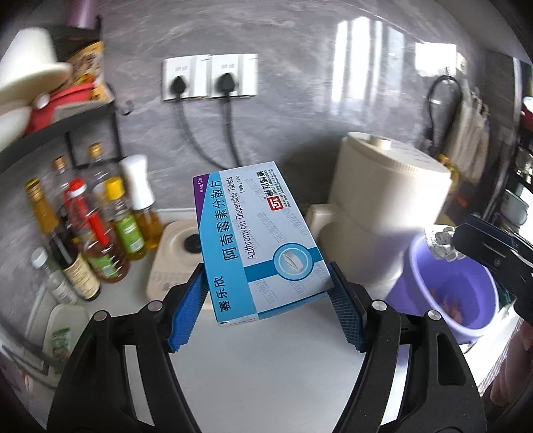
Grasp planning: width of the box located at (265, 266), in mm? Number only. 60
